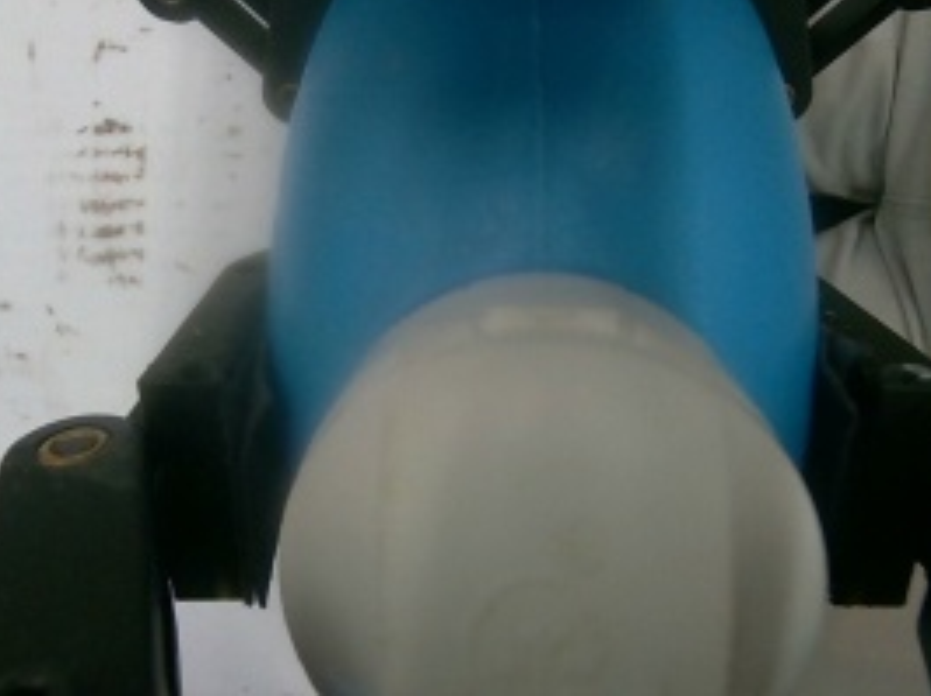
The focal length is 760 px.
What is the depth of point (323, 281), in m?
0.077
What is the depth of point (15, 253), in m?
0.336
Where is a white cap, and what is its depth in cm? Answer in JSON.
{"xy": [554, 543], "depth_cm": 5.9}
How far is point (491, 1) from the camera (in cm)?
7.1
